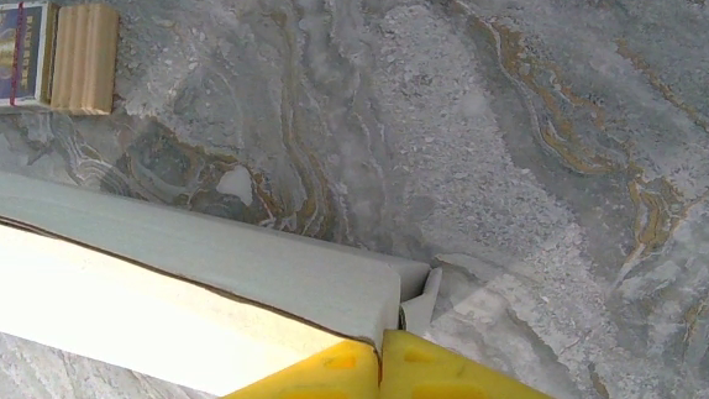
- What's the grasp width for the small ridged wooden block in centimeters? Just the number.
= 3.1
